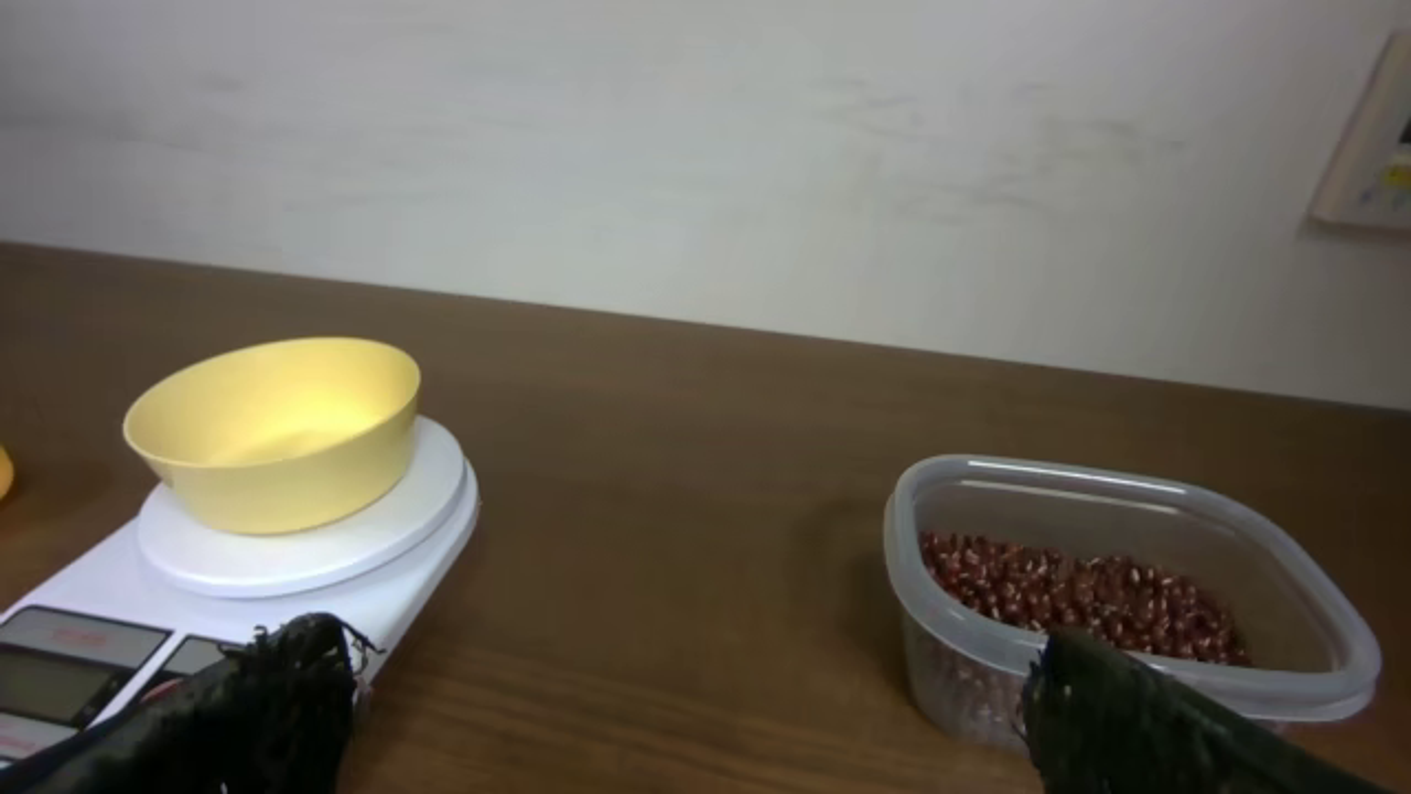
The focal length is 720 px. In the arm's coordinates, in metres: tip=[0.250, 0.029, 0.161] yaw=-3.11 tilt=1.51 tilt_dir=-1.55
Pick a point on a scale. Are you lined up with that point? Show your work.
Scale: at (168, 594)
Where the gripper would land if lowered straight down: below the image
Error right in the image ~ -0.216 m
Error up in the image ~ 0.154 m
Image right, in the arm's axes = (cos(yaw), sin(yaw)) = (cos(-3.11), sin(-3.11)) = (-1.000, -0.032)
Image up, in the arm's axes = (-sin(yaw), cos(yaw)) = (0.032, -1.000)
Move = error right * image right + error up * image up = -0.216 * (-1.000, -0.032) + 0.154 * (0.032, -1.000) = (0.221, -0.147) m
Target = tip + move = (0.250, 0.029) + (0.221, -0.147) = (0.471, -0.118) m
Length of the move = sqrt(0.221**2 + (-0.147)**2) = 0.265 m
Lined up (within 0.02 m)? 0.265 >= 0.02, so no
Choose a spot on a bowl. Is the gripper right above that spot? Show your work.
Bowl: at (272, 431)
Where the gripper would land if lowered straight down: below the image
Error right in the image ~ -0.218 m
Error up in the image ~ 0.249 m
Image right, in the arm's axes = (cos(yaw), sin(yaw)) = (cos(-3.11), sin(-3.11)) = (-1.000, -0.032)
Image up, in the arm's axes = (-sin(yaw), cos(yaw)) = (0.032, -1.000)
Move = error right * image right + error up * image up = -0.218 * (-1.000, -0.032) + 0.249 * (0.032, -1.000) = (0.226, -0.242) m
Target = tip + move = (0.250, 0.029) + (0.226, -0.242) = (0.476, -0.213) m
Length of the move = sqrt(0.226**2 + (-0.242)**2) = 0.331 m
Lined up (within 0.02 m)? 0.331 >= 0.02, so no
